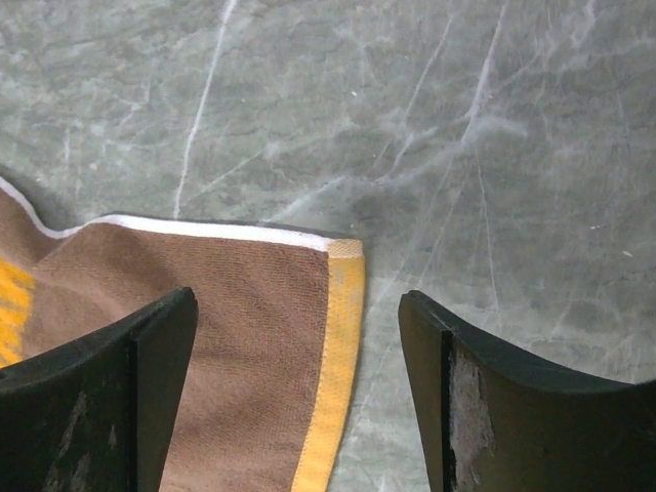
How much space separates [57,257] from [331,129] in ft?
0.524

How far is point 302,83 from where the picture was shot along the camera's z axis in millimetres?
192

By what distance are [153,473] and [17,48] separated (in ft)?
0.802

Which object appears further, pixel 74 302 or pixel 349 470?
pixel 74 302

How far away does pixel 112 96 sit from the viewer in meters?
0.221

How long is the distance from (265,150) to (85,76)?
0.110m

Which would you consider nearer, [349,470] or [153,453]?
[153,453]

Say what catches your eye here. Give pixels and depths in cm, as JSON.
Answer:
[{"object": "towel", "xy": [220, 297], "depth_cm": 21.4}]

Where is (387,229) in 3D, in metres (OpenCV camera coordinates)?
(0.025, -0.007, 0.188)

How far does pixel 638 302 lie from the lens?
6.45 inches

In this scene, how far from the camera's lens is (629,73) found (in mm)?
157

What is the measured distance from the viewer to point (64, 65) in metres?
0.228

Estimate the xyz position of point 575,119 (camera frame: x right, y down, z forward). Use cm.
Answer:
(9.0, -4.6, 16.4)

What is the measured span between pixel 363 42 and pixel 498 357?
0.144m

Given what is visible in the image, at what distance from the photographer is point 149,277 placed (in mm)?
221

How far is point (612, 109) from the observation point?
0.160 m

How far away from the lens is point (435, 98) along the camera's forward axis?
177 millimetres

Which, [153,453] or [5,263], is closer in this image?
[153,453]
